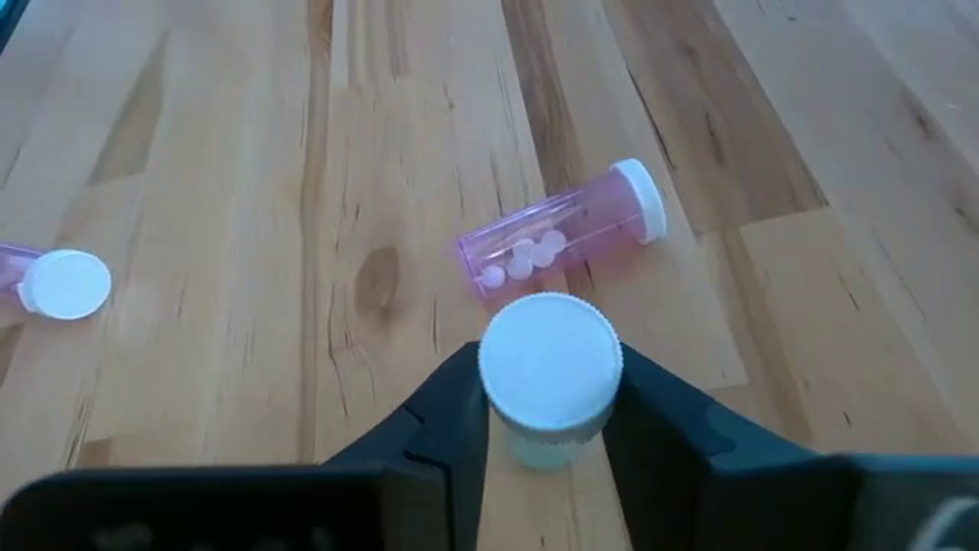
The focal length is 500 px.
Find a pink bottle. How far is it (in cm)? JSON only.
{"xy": [603, 215], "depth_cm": 16.0}
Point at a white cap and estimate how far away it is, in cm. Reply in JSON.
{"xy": [66, 285], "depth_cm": 18.9}
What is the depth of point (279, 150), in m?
0.222
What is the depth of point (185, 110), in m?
0.249
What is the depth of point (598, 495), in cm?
13.3
